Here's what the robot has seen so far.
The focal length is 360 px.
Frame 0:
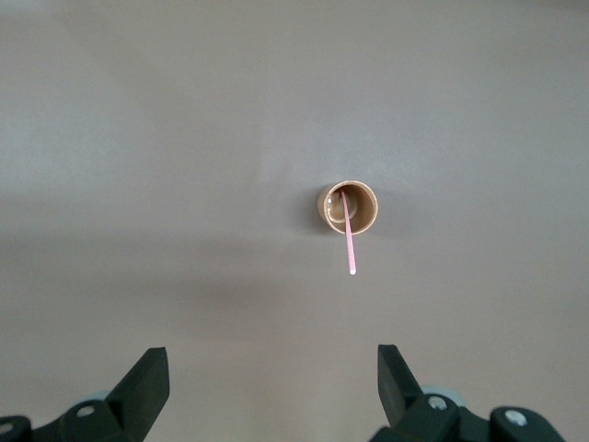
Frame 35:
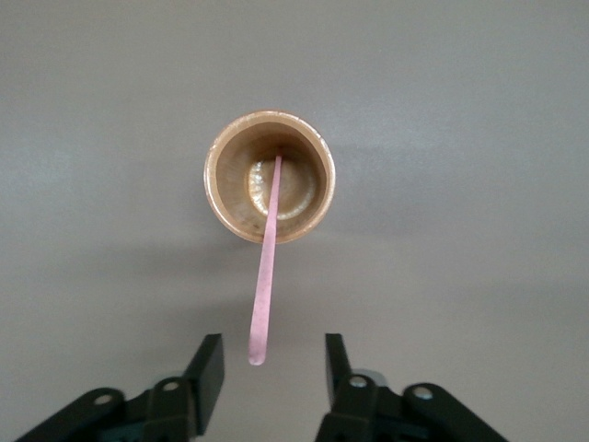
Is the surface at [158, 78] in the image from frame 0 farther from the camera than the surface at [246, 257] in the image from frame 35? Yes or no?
Yes

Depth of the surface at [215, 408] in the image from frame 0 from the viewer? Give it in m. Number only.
0.689

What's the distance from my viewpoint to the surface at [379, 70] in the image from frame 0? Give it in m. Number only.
0.632

